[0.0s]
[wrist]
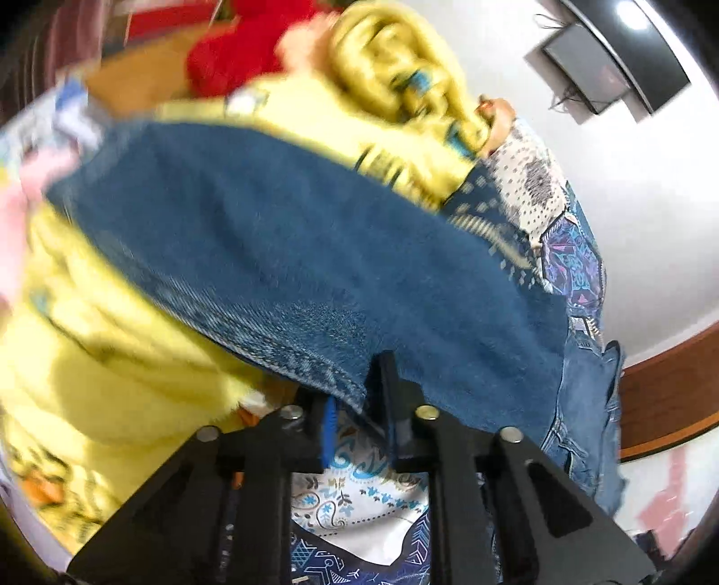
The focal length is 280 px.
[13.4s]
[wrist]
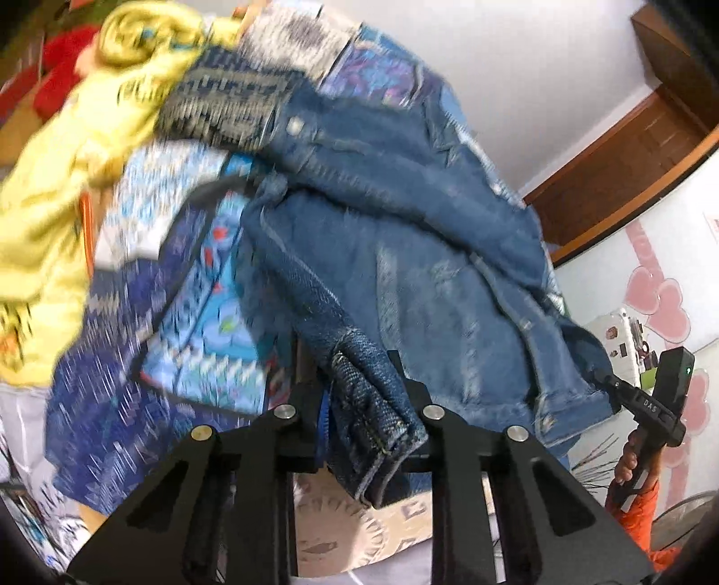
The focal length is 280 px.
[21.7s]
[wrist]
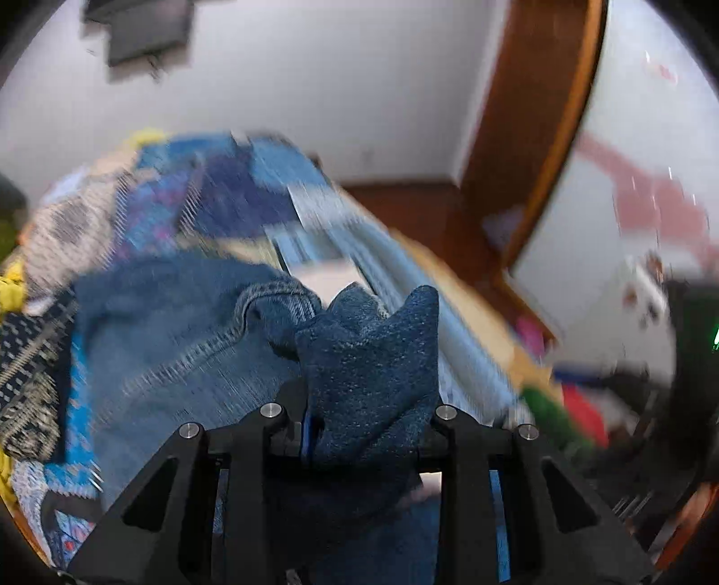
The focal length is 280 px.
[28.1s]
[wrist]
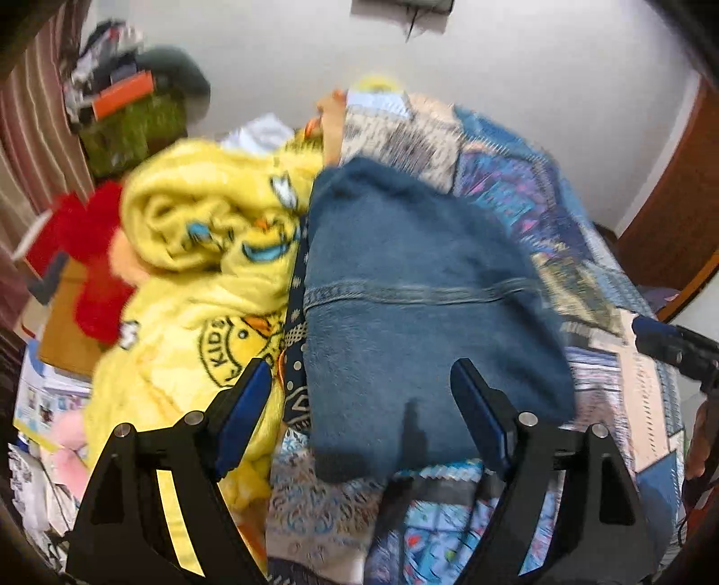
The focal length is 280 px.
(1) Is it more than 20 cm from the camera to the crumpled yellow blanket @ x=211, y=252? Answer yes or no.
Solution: yes
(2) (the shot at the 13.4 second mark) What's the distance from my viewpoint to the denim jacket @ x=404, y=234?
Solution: The denim jacket @ x=404, y=234 sits 25.8 cm from the camera.
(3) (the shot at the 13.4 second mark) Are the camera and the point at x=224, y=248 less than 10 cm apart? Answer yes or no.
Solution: no
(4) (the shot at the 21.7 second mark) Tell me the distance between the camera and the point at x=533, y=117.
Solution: The z-distance from the camera to the point at x=533, y=117 is 124.1 cm.
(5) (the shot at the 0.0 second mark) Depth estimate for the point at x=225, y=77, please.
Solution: The distance between the lens and the point at x=225, y=77 is 17.7 cm.
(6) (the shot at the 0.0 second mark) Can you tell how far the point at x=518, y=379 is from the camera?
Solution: The camera is separated from the point at x=518, y=379 by 17.1 cm.
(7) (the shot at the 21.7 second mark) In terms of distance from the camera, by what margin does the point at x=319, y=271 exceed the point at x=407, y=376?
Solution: The distance from the camera to the point at x=319, y=271 minus the distance to the point at x=407, y=376 comes out to 28.8 cm.
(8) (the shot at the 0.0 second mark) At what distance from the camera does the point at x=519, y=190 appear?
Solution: Along the camera's viewing axis, the point at x=519, y=190 is 40.0 cm out.
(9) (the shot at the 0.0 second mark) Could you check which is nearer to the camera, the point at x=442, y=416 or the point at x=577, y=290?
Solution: Checking the point at x=442, y=416 against the point at x=577, y=290, the one with less depth is the point at x=442, y=416.
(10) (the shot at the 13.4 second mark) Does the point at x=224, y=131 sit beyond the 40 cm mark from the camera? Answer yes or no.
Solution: no
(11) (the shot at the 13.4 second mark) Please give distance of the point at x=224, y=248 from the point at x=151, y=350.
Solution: Going straight from the point at x=224, y=248 to the point at x=151, y=350 covers 10.8 cm.
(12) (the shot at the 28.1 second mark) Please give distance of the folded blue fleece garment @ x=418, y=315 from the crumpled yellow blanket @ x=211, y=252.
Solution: Between the folded blue fleece garment @ x=418, y=315 and the crumpled yellow blanket @ x=211, y=252, the distance is 21.4 cm.
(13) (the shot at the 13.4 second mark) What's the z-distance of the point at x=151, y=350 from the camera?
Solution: From where the picture was taken, the point at x=151, y=350 is about 15.1 cm away.
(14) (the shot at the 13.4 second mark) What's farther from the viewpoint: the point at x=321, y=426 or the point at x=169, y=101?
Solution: Between the point at x=321, y=426 and the point at x=169, y=101, the object deeper in the scene is the point at x=169, y=101.
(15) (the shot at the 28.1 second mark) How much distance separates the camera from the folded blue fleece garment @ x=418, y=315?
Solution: The camera's distance to the folded blue fleece garment @ x=418, y=315 comes out to 19.4 cm.
